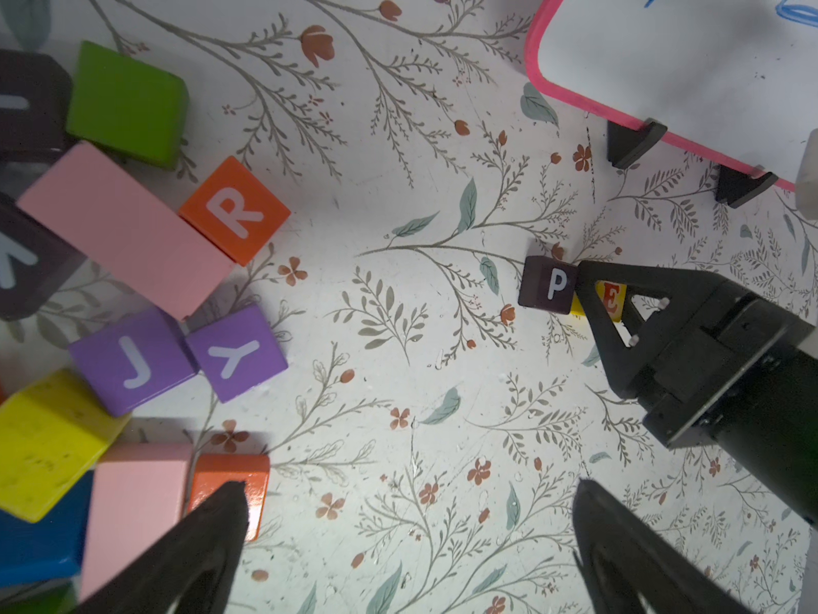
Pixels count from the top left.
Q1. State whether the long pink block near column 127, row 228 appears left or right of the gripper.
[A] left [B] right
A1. [A] left

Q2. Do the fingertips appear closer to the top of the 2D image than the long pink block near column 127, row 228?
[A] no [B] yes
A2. [A] no

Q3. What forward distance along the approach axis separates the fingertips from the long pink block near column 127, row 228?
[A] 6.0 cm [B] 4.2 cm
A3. [A] 6.0 cm

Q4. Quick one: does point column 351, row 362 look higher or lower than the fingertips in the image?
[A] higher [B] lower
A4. [A] higher

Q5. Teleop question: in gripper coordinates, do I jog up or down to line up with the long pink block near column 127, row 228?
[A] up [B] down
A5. [A] up

